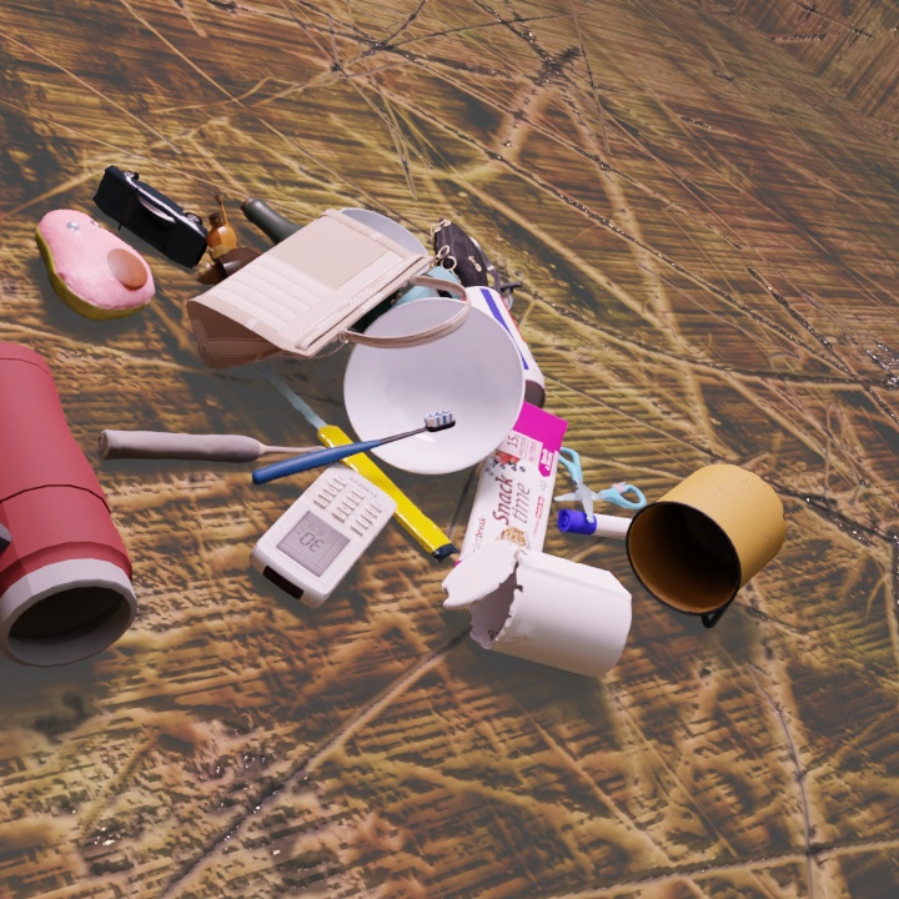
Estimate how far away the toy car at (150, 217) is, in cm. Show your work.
Edges: (101, 180), (203, 254)
Actual size ~ 11.0 cm
Size in the image = sqrt((203 - 101)**2 + (254 - 180)**2) = 126 px
Focal length ~ 1150 px
Depth = focal length * actual size / size in the image = 1150 * 11.0 / 126 = 100.4 cm
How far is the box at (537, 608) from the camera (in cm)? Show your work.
Edges: (442, 582), (629, 633)
Actual size ~ 13.7 cm
Size in the image = sqrt((629 - 442)**2 + (633 - 582)**2) = 194 px
Depth = focal length * actual size / size in the image = 1150 * 13.7 / 194 = 81.2 cm
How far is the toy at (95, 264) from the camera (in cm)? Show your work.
Edges: (37, 224), (147, 304)
Actual size ~ 10.7 cm
Size in the image = sqrt((147 - 37)**2 + (304 - 224)**2) = 136 px
Depth = focal length * actual size / size in the image = 1150 * 10.7 / 136 = 90.5 cm
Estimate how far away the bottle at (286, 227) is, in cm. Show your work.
Edges: (239, 207), (392, 304)
Actual size ~ 16.8 cm
Size in the image = sqrt((392 - 239)**2 + (304 - 207)**2) = 181 px
Depth = focal length * actual size / size in the image = 1150 * 16.8 / 181 = 106.7 cm
